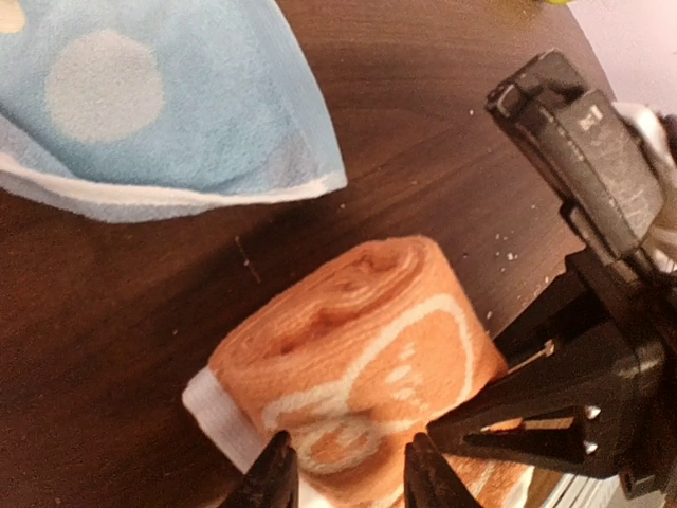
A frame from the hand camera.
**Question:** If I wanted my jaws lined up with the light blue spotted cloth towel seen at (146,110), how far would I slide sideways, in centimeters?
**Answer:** Left by 7.2 cm

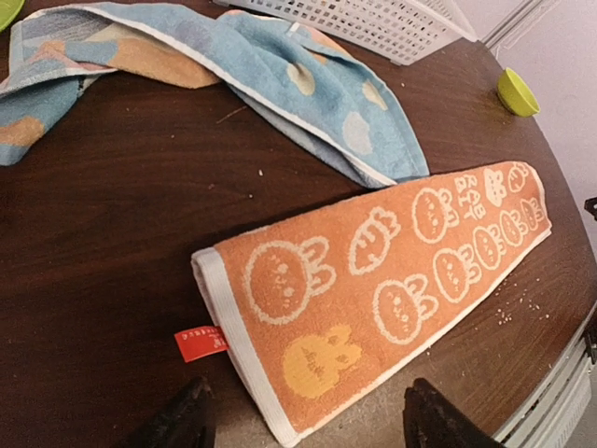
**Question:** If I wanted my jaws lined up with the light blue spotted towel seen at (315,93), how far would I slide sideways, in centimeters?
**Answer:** Right by 0.5 cm

